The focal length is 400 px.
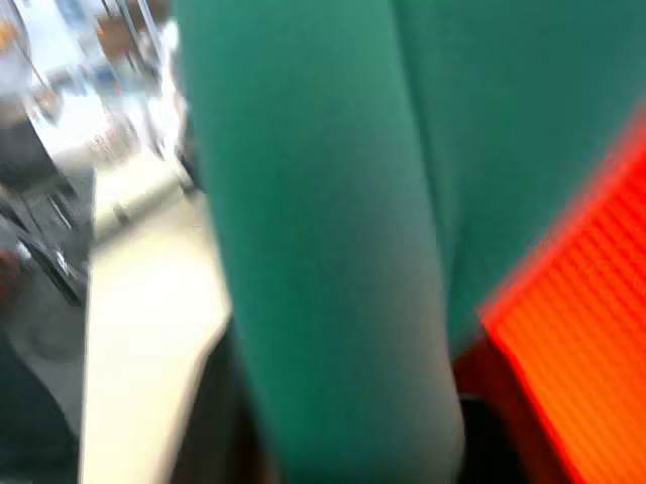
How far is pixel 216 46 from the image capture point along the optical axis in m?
0.050

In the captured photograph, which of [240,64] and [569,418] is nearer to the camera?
[240,64]

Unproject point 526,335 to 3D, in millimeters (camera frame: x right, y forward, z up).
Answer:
(57, 109, -26)

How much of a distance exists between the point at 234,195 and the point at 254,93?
0.013 m

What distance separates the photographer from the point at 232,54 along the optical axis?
0.163ft

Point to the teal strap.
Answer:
[324,252]

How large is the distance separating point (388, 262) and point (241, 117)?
0.027m

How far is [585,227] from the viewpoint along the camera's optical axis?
0.093m

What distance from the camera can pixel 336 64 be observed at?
0.164ft

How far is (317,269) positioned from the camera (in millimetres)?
52

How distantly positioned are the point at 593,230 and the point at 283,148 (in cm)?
8.0

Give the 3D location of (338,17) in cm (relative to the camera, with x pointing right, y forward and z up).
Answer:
(0.3, 4.9, 2.8)

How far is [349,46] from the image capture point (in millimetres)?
50

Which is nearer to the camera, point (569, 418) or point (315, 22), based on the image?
point (315, 22)

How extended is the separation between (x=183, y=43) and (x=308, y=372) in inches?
1.93

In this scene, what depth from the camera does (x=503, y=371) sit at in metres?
0.065

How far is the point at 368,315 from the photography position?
0.178ft
